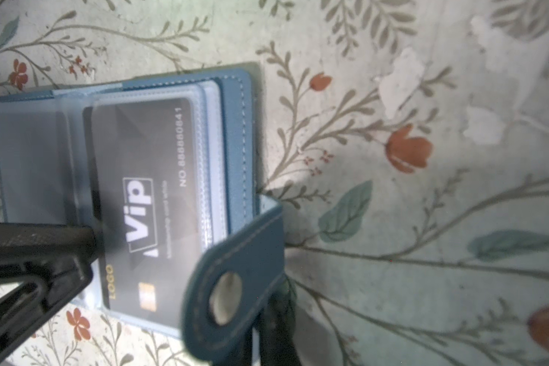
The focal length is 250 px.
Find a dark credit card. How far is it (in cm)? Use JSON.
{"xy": [139, 135], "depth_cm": 9.7}
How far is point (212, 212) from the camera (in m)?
0.09
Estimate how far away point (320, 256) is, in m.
0.09
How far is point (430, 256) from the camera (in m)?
0.07
